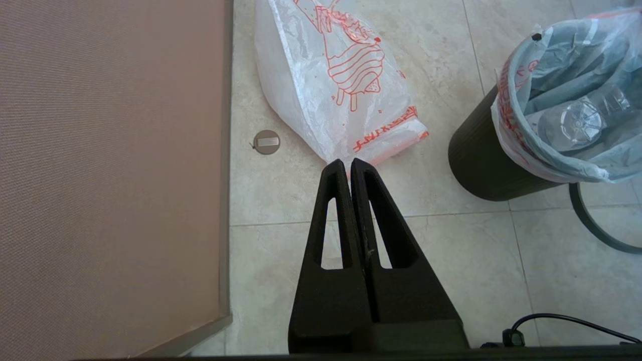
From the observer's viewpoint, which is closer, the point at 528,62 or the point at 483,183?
the point at 528,62

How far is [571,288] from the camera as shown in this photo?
670 millimetres

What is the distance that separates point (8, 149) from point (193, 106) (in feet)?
1.04

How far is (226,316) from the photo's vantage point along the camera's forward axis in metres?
0.58

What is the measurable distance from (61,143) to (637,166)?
0.68 metres

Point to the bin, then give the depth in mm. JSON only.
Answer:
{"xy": [481, 160], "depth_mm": 618}

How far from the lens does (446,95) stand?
0.80m

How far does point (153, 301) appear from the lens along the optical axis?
1.242ft

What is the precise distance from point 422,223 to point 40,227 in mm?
622

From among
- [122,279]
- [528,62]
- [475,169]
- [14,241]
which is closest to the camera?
[14,241]

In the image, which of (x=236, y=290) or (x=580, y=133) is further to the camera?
(x=236, y=290)

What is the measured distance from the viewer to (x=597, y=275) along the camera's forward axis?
68.0cm

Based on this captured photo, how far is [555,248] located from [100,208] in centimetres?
82.0

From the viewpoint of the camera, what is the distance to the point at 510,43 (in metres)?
0.87

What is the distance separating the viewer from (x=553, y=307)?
0.66m

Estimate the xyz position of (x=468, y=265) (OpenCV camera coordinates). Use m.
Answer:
(0.307, 0.168, 0.674)

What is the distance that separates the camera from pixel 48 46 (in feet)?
0.86

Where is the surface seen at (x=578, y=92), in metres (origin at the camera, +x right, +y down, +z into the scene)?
(0.429, -0.156, 0.535)
